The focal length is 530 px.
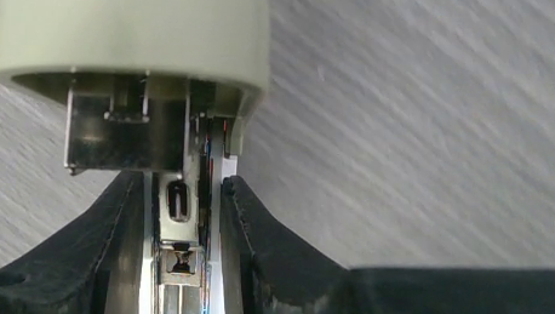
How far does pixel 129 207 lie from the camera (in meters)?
0.110

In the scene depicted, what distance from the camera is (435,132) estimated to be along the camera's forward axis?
0.604 ft

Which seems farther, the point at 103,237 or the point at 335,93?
the point at 335,93

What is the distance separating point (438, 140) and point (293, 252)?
0.109 metres

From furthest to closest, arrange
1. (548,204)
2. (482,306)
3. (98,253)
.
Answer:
(548,204), (98,253), (482,306)

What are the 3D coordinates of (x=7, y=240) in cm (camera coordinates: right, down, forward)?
(-9.8, 3.1, 17.9)

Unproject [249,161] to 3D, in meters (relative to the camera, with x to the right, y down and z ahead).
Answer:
(-0.010, 0.001, 0.181)

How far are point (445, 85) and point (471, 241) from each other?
5.6cm

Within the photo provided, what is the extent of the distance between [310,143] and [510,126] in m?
0.066

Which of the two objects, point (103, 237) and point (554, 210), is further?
point (554, 210)

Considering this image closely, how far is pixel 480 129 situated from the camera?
0.185 metres

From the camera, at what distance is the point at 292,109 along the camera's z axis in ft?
0.582

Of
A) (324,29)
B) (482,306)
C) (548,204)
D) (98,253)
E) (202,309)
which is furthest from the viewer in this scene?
(548,204)

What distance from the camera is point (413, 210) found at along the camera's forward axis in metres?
0.190

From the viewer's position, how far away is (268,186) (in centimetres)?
18.3

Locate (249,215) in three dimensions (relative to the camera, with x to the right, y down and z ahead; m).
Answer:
(-0.006, 0.012, 0.108)

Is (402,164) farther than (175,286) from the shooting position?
Yes

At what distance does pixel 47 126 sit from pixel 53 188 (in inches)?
0.88

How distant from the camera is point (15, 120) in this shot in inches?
6.63

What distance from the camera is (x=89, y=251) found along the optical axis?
8.5 centimetres

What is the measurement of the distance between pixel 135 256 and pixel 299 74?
8.8 centimetres

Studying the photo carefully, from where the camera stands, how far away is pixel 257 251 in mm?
89

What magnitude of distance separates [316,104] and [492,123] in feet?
0.190
